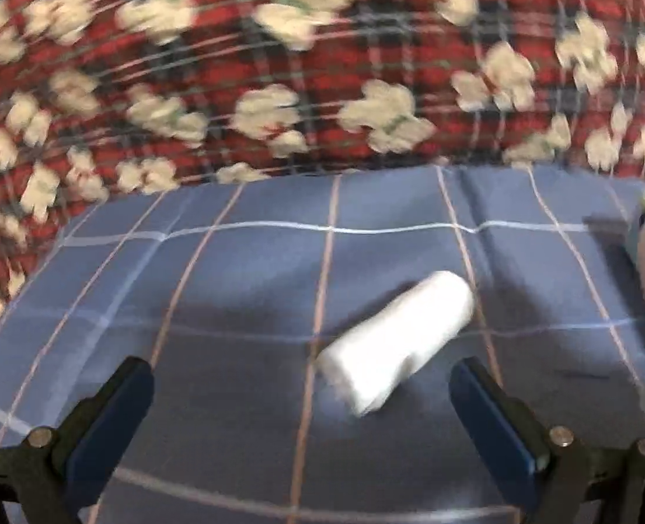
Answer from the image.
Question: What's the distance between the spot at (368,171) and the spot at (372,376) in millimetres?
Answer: 210mm

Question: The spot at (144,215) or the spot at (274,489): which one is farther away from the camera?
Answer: the spot at (144,215)

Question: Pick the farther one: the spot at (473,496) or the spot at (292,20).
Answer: the spot at (292,20)

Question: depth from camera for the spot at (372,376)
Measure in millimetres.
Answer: 137mm

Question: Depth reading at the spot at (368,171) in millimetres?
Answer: 305mm

